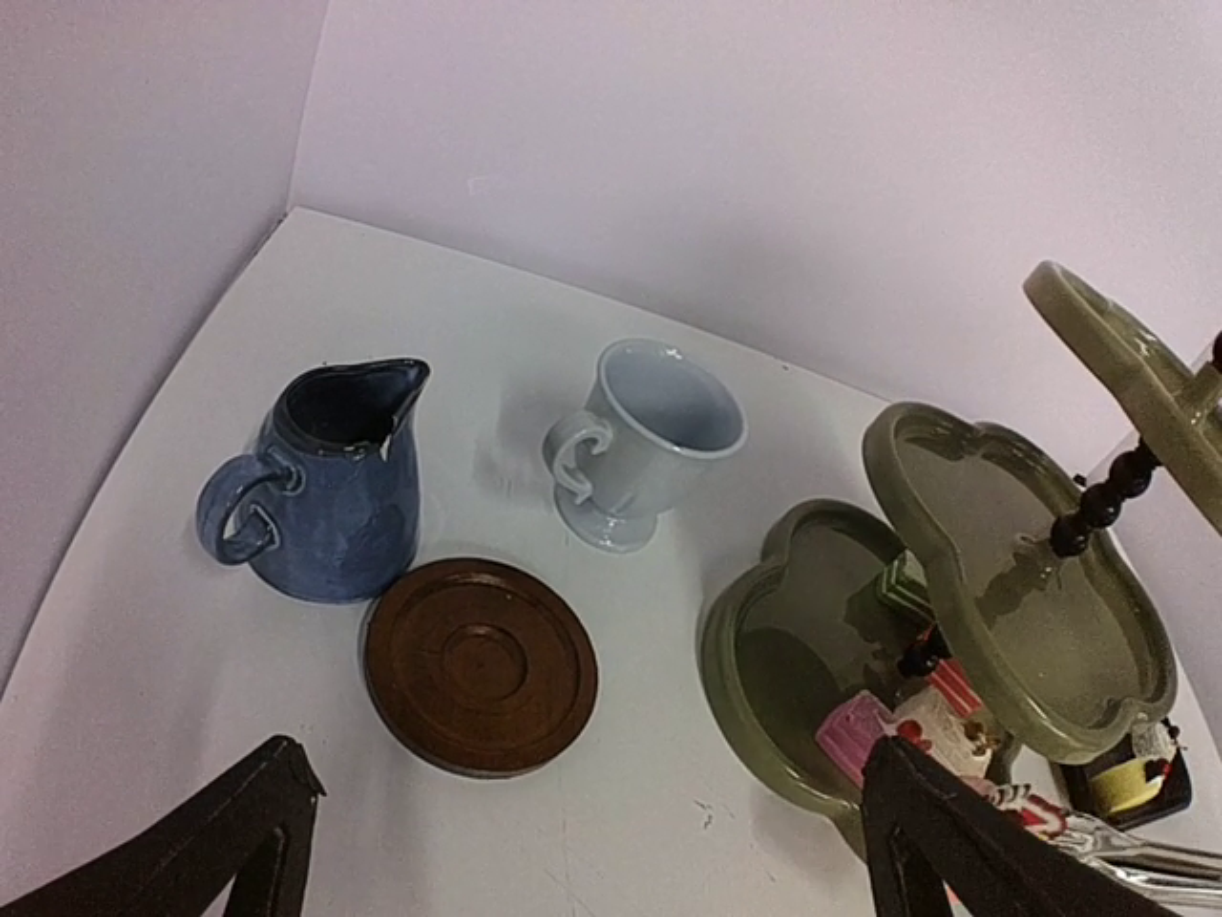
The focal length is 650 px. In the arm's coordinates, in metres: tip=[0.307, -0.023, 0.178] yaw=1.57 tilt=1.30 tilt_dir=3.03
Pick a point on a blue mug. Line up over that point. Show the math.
Blue mug: at (319, 507)
Where the gripper would land: (416, 901)
Gap right in the image ≈ -0.072 m
Gap up in the image ≈ 0.135 m
Image right, in the arm's axes = (cos(yaw), sin(yaw)) = (cos(1.57), sin(1.57)) = (0.001, 1.000)
Image up, in the arm's axes = (-sin(yaw), cos(yaw)) = (-1.000, 0.001)
Move = gap right × image right + gap up × image up = -0.072 × (0.001, 1.000) + 0.135 × (-1.000, 0.001) = (-0.135, -0.072) m
Target = tip + move = (0.307, -0.023) + (-0.135, -0.072) = (0.172, -0.095) m
Length of the move = √((-0.135)² + (-0.072)²) = 0.153 m
Already lined up (within 0.02 m)? 0.153 ≥ 0.02, so no
